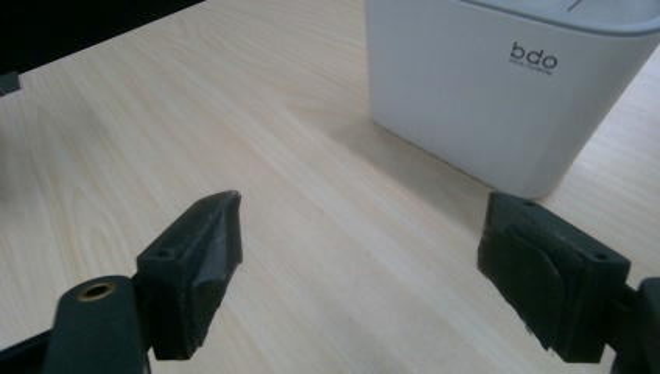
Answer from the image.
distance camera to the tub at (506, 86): 7 in
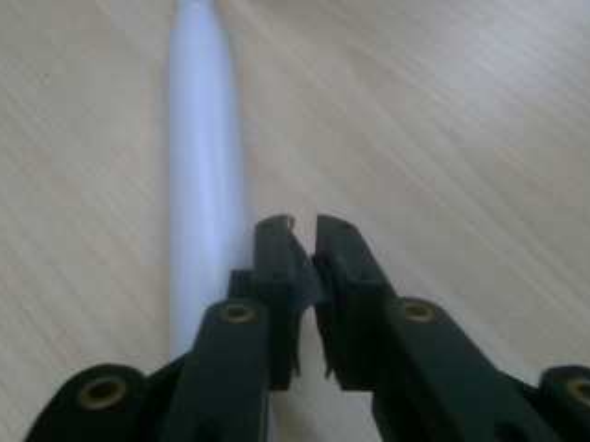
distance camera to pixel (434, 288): 5 in
